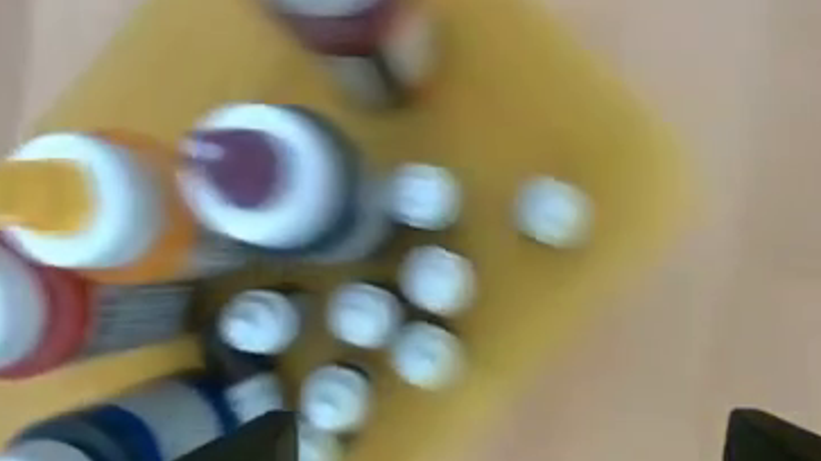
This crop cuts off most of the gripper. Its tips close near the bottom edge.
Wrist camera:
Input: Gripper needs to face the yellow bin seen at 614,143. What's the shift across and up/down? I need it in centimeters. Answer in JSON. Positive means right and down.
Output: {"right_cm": 4.0, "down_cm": -2.9}
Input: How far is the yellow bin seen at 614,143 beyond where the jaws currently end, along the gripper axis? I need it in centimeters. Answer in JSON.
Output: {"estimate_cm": 13.5}
